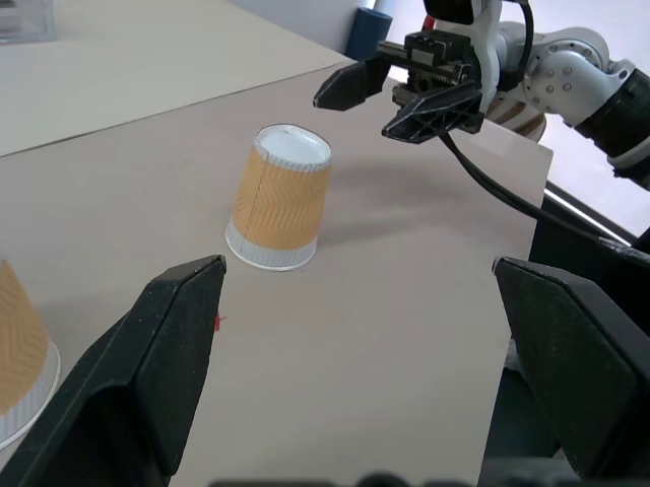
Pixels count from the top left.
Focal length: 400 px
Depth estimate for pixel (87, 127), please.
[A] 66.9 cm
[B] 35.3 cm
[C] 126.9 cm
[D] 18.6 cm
[B] 35.3 cm
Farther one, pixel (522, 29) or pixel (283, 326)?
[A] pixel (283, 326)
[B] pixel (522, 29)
[B] pixel (522, 29)
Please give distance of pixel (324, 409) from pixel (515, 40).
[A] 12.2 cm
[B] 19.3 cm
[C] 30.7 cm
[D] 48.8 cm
[C] 30.7 cm
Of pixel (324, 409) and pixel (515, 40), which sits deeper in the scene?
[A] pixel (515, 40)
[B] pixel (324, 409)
[A] pixel (515, 40)
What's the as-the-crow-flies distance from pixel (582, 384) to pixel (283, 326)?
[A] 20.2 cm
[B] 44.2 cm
[A] 20.2 cm
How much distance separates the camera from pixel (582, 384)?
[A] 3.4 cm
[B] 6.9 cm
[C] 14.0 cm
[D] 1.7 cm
[B] 6.9 cm
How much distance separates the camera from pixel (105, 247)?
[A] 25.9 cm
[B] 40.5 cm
[A] 25.9 cm
